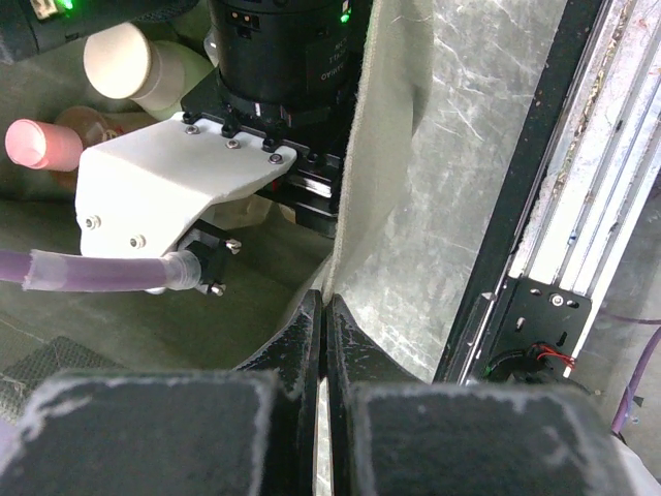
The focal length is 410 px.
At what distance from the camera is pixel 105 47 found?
25.3 cm

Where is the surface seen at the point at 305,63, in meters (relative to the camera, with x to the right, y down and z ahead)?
(-0.009, -0.072, 0.155)

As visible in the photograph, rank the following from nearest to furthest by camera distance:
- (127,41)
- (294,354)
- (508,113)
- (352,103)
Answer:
(294,354) → (352,103) → (127,41) → (508,113)

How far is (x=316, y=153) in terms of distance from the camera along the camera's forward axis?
0.167 metres

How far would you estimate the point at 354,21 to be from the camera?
0.526ft

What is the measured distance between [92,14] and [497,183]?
1.195 feet

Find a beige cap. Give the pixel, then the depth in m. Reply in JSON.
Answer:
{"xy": [121, 60], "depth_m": 0.253}

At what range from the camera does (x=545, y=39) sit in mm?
365

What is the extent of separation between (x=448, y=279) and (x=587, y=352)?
15.4 centimetres

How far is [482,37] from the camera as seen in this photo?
375 millimetres

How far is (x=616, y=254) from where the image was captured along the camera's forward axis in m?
0.374

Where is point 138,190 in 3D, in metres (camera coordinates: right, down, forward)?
(-0.063, -0.020, 0.133)

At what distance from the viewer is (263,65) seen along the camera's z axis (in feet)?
0.500

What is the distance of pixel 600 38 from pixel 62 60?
443mm

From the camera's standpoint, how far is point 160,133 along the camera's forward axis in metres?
0.159

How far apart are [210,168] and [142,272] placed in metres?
0.045

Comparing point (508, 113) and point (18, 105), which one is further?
point (508, 113)

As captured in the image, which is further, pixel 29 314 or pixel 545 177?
pixel 545 177

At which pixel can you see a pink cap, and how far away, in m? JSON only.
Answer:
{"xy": [36, 145], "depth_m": 0.250}
